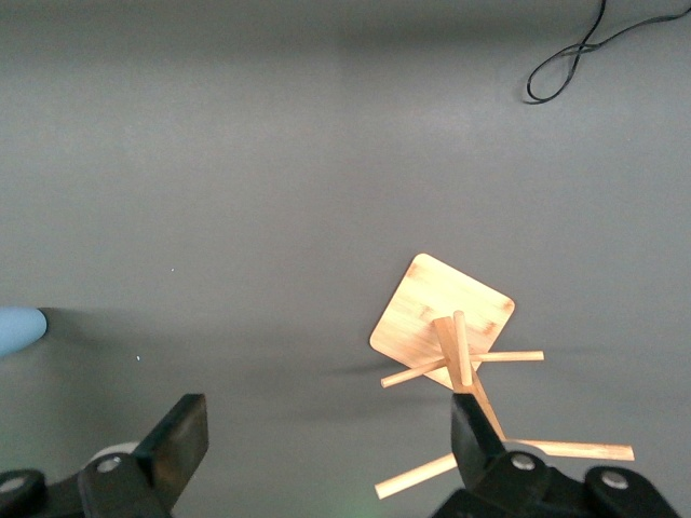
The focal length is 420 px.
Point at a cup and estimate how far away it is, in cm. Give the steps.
Pixel: (16, 330)
Edge pixels: (24, 308), (24, 348)
Span in the image = 348 - 308 = 40 px
Actual span ≈ 6.0 cm
Depth = focal length × actual span / span in the image = 420 × 6.0 / 40 = 63.0 cm
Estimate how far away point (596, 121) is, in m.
0.559
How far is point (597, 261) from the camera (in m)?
0.587
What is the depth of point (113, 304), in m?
0.661
